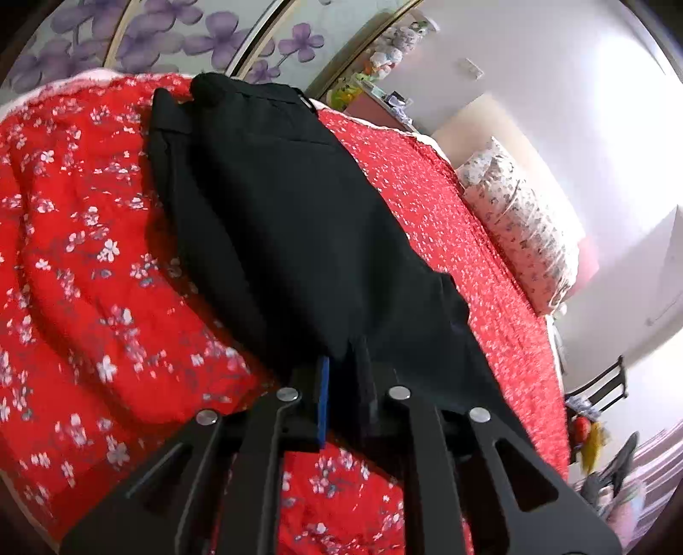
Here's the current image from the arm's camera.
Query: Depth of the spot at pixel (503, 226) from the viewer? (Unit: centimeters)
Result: 91.5 centimeters or so.
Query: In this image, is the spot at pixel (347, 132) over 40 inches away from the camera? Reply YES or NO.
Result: NO.
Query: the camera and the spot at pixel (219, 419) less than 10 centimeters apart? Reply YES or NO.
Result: YES.
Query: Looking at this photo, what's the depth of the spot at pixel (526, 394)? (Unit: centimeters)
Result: The depth is 41.3 centimeters.
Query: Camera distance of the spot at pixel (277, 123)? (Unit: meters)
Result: Estimated at 0.192 meters.
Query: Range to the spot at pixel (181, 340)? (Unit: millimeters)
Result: Approximately 94 millimeters.
